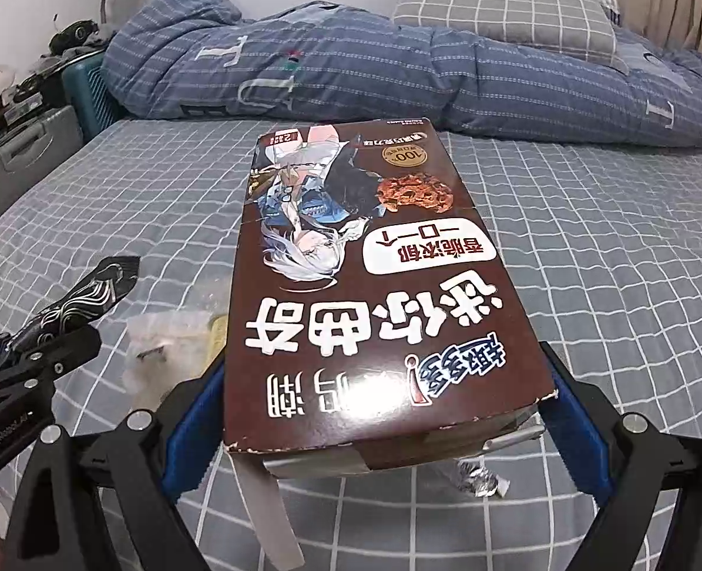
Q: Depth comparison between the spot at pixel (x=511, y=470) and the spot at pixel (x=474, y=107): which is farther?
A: spot at pixel (x=474, y=107)
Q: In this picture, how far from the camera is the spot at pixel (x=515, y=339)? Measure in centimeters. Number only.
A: 9.0
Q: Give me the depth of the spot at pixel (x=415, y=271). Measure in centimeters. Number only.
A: 10.9
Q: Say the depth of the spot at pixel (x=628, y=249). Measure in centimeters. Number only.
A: 39.6
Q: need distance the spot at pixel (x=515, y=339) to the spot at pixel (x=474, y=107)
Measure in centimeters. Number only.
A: 72.1
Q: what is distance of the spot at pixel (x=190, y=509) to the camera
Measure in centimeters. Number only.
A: 21.0
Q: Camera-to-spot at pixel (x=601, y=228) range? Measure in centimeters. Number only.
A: 43.9
